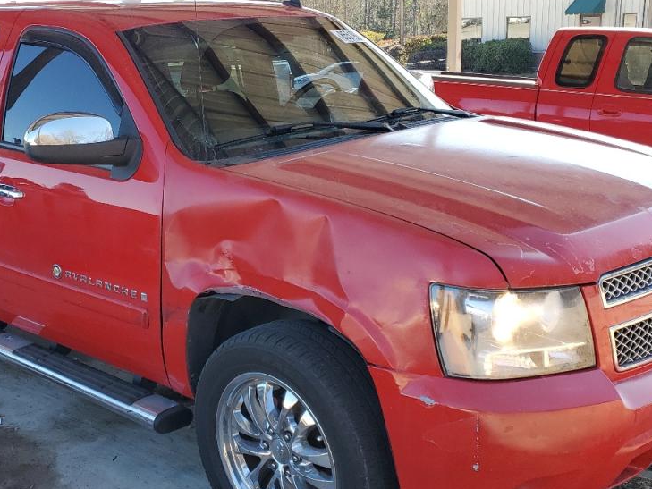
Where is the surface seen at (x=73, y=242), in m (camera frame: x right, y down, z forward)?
(-1.04, -0.01, 3.61)

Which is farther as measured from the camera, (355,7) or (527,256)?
(355,7)

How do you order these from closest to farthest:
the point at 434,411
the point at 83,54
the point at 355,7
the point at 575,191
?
the point at 434,411
the point at 575,191
the point at 83,54
the point at 355,7

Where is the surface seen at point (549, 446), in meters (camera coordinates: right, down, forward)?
(0.63, 0.57, 2.59)

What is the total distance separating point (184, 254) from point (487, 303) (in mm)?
1153

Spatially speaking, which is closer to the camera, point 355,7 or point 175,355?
point 175,355

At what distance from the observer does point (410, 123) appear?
399cm

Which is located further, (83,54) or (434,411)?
(83,54)

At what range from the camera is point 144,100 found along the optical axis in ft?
11.2

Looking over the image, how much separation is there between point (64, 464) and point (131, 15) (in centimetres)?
200

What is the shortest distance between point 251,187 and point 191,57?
3.00ft

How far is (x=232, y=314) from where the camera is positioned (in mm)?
3371

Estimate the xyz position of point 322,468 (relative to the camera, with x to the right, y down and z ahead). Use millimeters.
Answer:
(-13, 772, 3075)

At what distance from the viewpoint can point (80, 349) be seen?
3869 millimetres

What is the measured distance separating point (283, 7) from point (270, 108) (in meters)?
1.02

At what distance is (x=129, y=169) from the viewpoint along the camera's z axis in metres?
3.36

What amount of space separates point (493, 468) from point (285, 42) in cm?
223

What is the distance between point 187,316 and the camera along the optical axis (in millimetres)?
3268

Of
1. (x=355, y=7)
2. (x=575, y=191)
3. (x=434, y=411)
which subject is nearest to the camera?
(x=434, y=411)

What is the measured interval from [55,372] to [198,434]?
0.92 m

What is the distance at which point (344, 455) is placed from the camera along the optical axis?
2.80 metres

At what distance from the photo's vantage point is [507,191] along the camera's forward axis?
3.01 m

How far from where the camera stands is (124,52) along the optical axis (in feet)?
11.6
